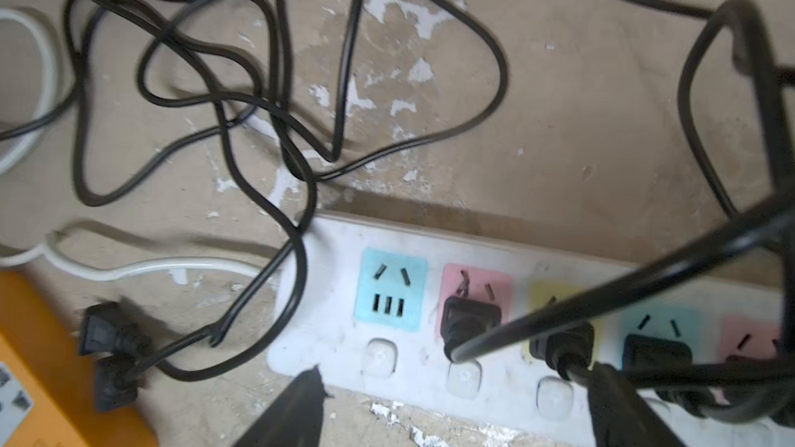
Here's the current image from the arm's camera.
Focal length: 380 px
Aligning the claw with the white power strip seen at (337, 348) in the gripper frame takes 6 cm left and 7 cm down.
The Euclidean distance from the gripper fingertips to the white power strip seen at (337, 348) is 11 cm.
